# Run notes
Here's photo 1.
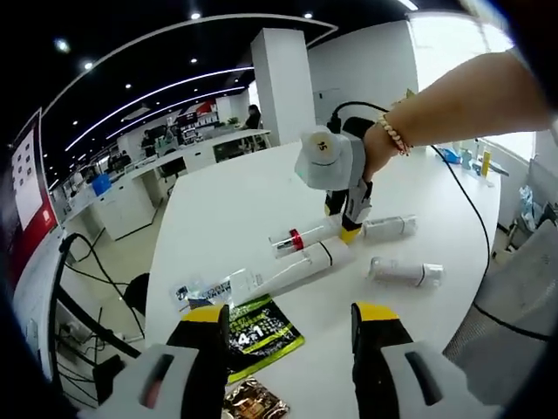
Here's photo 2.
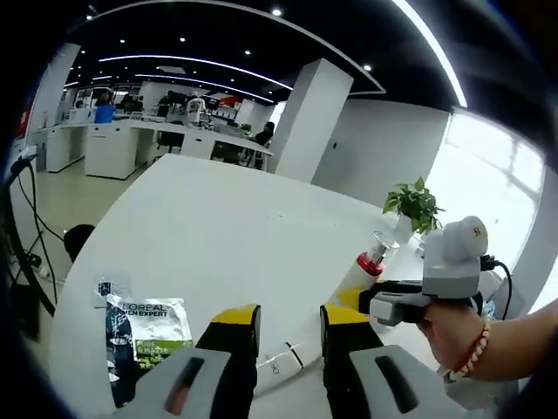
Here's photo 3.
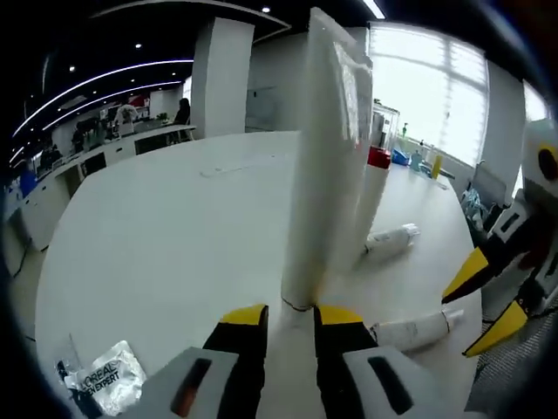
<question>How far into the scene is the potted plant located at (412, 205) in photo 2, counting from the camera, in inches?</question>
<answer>34.9</answer>
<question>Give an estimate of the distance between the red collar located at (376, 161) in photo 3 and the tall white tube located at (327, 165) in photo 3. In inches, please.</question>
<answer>3.2</answer>
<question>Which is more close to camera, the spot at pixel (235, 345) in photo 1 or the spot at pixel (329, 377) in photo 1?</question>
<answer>spot at pixel (329, 377) in photo 1</answer>
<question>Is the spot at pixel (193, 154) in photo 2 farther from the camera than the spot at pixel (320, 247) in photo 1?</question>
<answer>Yes.</answer>
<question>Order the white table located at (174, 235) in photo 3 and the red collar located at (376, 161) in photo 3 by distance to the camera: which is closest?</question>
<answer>red collar</answer>
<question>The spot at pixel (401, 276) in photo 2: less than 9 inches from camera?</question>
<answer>No.</answer>
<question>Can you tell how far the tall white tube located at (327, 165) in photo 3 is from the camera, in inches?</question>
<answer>2.5</answer>
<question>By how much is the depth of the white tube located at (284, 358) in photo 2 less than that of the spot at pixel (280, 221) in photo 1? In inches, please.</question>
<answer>8.4</answer>
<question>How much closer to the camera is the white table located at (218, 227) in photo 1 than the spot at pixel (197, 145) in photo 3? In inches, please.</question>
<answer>11.1</answer>
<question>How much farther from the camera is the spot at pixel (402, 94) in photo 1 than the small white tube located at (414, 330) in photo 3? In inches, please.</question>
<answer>60.2</answer>
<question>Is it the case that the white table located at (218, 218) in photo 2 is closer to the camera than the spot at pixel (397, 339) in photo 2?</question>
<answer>No.</answer>
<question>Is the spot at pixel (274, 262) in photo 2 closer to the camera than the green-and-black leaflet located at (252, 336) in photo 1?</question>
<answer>No.</answer>
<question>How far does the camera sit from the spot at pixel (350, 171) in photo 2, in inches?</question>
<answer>120.3</answer>
